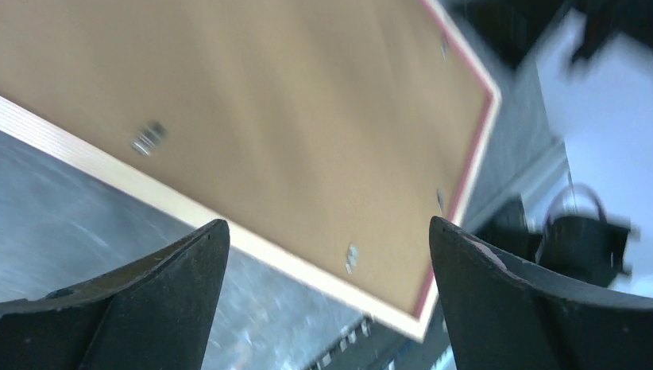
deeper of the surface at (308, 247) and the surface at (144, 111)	The surface at (308, 247)
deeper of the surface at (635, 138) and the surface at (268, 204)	The surface at (635, 138)
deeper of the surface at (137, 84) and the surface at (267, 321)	The surface at (267, 321)
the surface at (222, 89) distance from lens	263 mm
